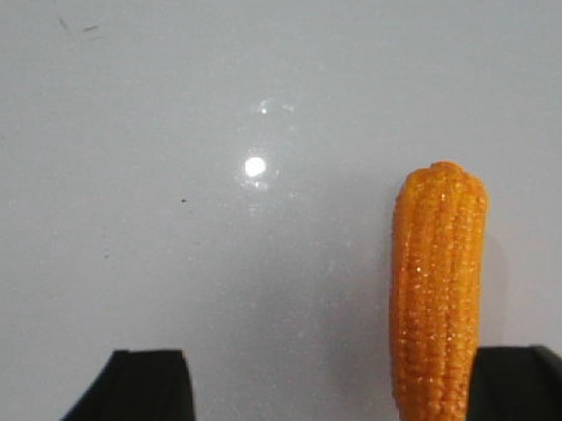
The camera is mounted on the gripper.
The actual distance between the spot at (420, 125) and the spot at (442, 84) is close to 3 cm.
The actual distance between the spot at (490, 193) and the spot at (48, 304) is close to 26 cm.
The actual distance between the spot at (84, 162) and the spot at (367, 196) is close to 18 cm.
Looking through the camera, the spot at (367, 196) is about 36 cm away.
Comparing how far the spot at (490, 193) and the spot at (464, 308) are from the camera, the nearer is the spot at (464, 308).
The spot at (84, 162) is at a depth of 41 cm.
